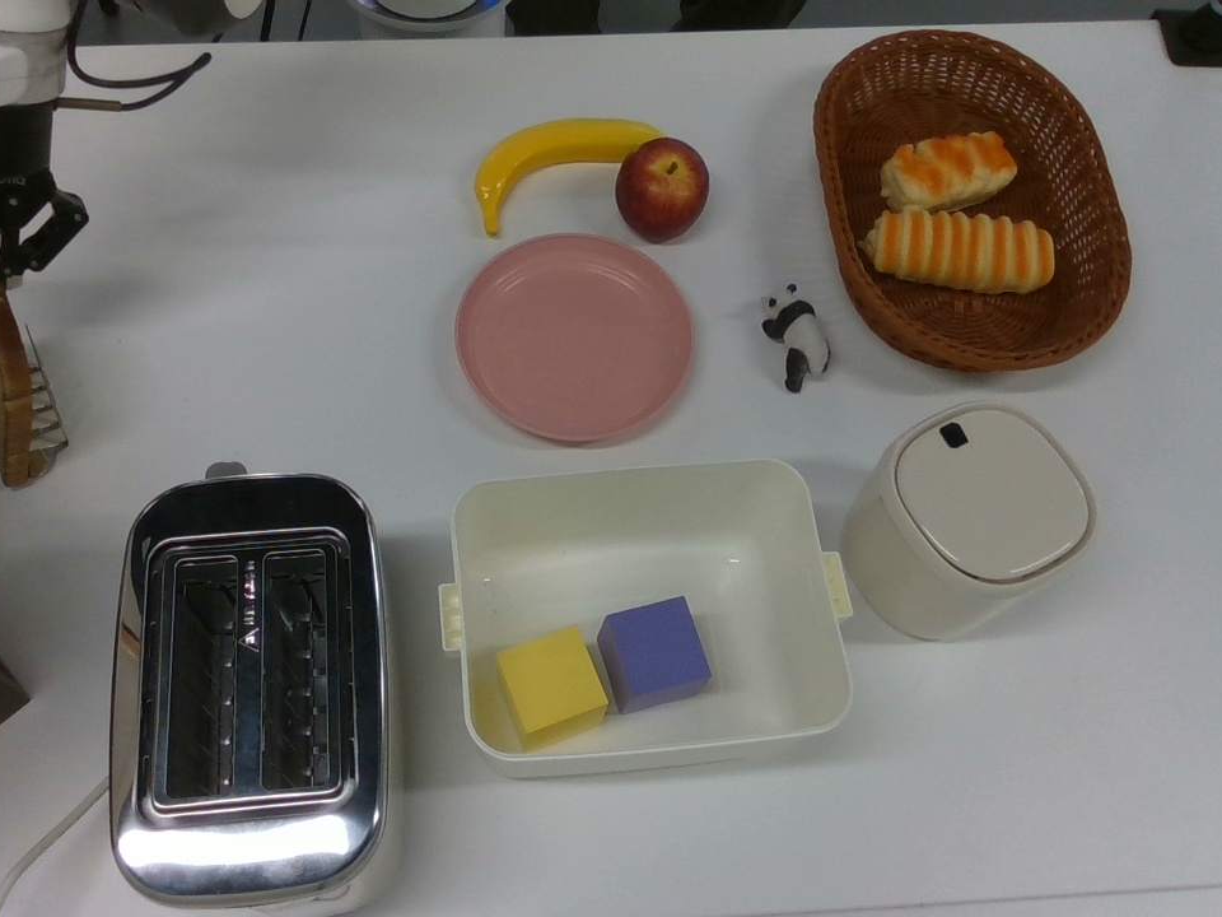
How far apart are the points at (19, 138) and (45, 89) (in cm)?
3.7
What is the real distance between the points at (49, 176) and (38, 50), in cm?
10.6
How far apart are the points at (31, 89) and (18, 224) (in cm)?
11.2
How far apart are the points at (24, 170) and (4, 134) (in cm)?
2.9
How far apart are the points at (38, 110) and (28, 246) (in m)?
0.120
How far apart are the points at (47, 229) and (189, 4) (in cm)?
20.7
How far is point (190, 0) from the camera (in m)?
0.726
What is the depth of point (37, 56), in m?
0.711
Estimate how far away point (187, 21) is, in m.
0.743
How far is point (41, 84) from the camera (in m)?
0.725
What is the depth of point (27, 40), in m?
0.700
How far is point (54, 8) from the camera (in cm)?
70.6
